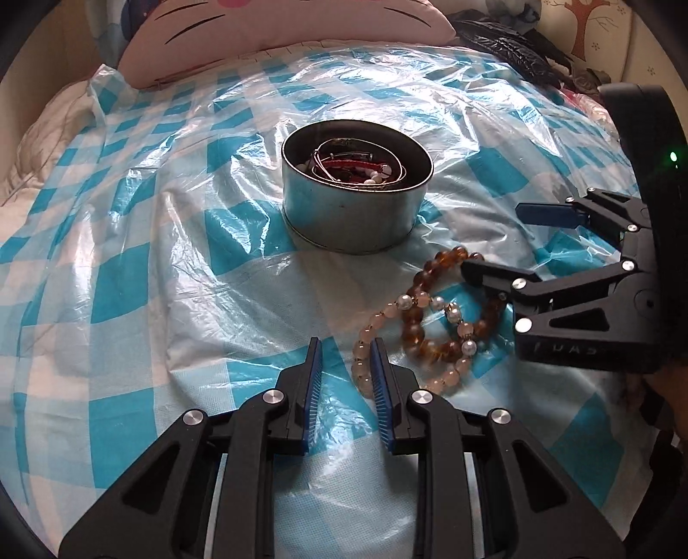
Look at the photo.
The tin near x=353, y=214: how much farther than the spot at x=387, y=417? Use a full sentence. The difference in camera distance, the tin near x=353, y=214 minus the spot at x=387, y=417, is 0.064 m.
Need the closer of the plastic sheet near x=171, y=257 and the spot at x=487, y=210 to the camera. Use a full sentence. The plastic sheet near x=171, y=257 and the spot at x=487, y=210 differ in depth, and the closer of them is the plastic sheet near x=171, y=257.
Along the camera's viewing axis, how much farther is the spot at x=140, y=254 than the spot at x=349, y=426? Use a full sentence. Relative to the spot at x=349, y=426, the spot at x=140, y=254 is further back by 0.057 m.
